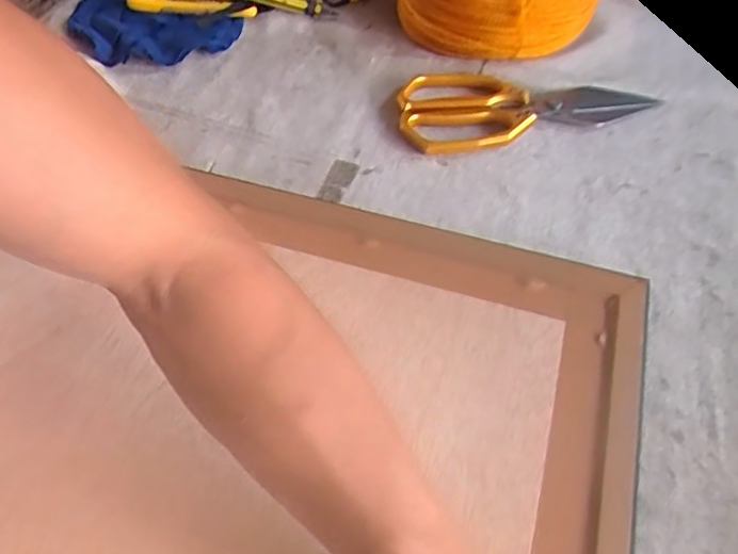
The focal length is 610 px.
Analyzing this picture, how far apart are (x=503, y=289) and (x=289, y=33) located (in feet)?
1.19

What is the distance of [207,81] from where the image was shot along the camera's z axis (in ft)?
1.85

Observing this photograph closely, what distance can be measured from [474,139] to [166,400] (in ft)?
1.03

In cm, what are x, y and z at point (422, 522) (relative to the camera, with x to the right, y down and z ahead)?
(2.3, 10.4, 25.8)

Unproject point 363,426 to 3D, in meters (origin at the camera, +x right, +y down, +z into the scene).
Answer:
(-0.003, 0.065, 0.263)

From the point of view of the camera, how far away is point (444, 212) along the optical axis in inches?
18.74

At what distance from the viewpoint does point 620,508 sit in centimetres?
34.3

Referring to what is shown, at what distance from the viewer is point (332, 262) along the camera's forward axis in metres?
0.42

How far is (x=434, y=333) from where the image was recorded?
0.39m

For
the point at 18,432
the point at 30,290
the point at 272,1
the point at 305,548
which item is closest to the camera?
the point at 305,548

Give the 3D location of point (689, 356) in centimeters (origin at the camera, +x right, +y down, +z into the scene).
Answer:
(21.1, 5.2, 40.2)

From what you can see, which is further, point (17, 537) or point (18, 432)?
point (18, 432)

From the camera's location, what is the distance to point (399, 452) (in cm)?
27.0

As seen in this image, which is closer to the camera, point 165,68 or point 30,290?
point 30,290

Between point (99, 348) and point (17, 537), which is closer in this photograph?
point (17, 537)

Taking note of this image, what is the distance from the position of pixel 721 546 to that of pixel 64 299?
423mm

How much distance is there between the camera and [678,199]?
479 mm

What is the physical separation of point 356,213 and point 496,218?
0.364 feet

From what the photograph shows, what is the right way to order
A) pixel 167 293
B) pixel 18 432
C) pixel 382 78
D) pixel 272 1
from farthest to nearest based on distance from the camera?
pixel 272 1 > pixel 382 78 > pixel 18 432 > pixel 167 293

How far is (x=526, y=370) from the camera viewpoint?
1.239 ft

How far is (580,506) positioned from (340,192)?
282 mm

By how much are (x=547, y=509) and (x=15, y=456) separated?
0.992ft

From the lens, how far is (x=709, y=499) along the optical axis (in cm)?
34.8
